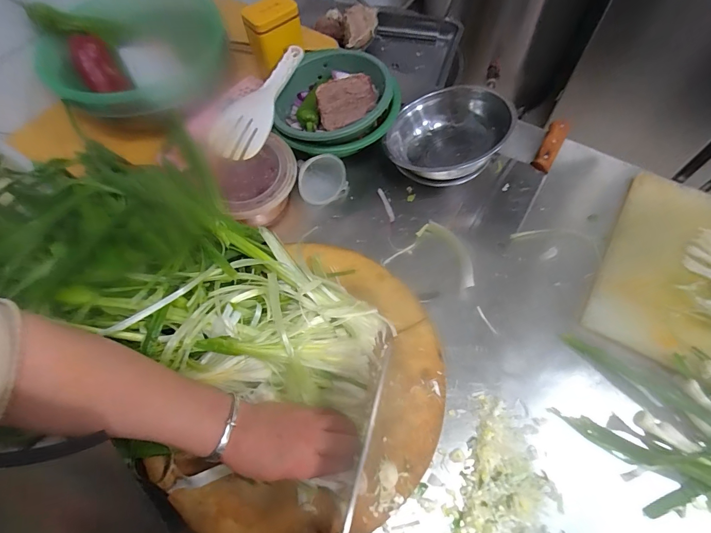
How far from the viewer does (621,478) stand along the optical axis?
0.458m

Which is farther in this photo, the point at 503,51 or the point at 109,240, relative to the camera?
the point at 503,51

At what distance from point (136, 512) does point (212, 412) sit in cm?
8.9

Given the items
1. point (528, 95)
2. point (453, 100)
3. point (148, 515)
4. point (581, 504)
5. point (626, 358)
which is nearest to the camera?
point (148, 515)

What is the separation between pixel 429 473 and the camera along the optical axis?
0.461 m

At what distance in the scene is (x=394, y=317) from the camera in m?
0.491

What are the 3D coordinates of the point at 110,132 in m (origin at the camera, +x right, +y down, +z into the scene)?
(-0.432, -0.236, 0.672)

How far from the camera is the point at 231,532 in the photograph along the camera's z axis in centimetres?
38.9

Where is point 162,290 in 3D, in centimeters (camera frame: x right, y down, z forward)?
(-20.7, 2.6, 40.9)

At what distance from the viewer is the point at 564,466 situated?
1.525 ft

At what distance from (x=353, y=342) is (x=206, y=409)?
0.167 meters

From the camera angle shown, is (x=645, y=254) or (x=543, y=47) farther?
(x=543, y=47)

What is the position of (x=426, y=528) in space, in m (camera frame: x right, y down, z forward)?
(0.081, 0.302, 0.438)

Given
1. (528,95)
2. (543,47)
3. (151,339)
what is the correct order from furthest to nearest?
(528,95) > (543,47) > (151,339)

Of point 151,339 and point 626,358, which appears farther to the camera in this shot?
point 626,358

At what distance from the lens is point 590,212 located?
0.615m

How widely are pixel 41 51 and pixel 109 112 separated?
5.84 inches

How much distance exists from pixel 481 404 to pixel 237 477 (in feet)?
1.003

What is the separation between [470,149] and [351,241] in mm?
252

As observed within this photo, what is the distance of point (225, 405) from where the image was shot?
0.356 metres

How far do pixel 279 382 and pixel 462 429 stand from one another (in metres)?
0.242

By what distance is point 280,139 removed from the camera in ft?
2.025

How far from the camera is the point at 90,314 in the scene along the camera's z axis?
0.418 metres
